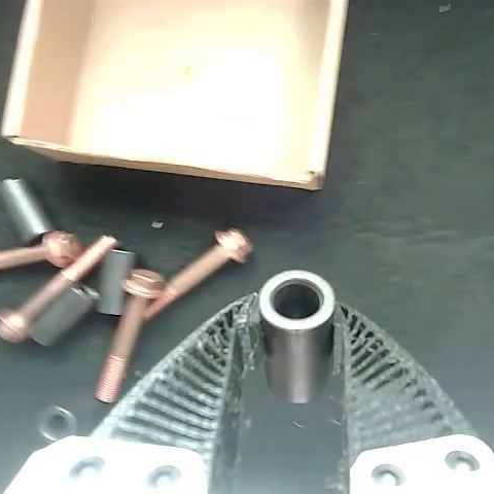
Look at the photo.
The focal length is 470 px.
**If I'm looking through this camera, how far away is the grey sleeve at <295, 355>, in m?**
0.121 m.

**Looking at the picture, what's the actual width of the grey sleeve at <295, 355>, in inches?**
0.7 in.

